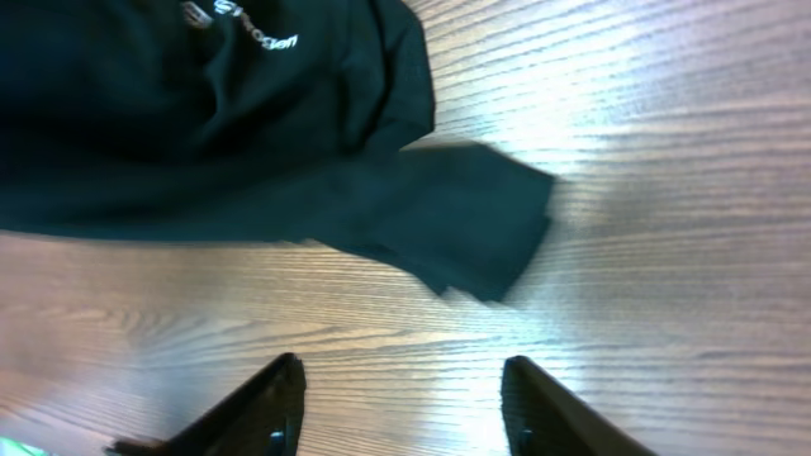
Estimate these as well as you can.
What is the current distance between the fingertips and the black fabric garment at <218, 132> in inches? Reply in plain English.
Answer: That's about 13.1 inches.
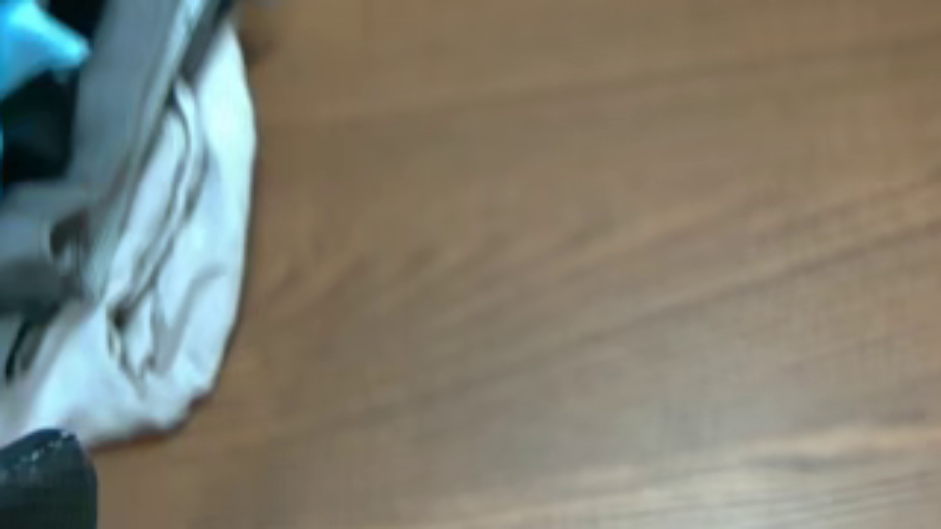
What is the current distance between the fingertips and the black fabric garment at <36, 113> in inches? Reply in plain English.
Answer: That's about 12.5 inches.
